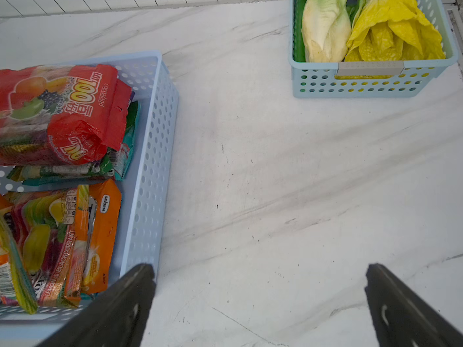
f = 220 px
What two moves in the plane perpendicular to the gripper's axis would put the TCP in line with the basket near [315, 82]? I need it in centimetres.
Right by 8.1cm, up by 2.6cm
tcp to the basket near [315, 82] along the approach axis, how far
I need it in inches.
10.8in
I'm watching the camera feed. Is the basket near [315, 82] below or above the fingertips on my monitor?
Above
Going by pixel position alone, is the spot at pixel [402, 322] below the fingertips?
Yes
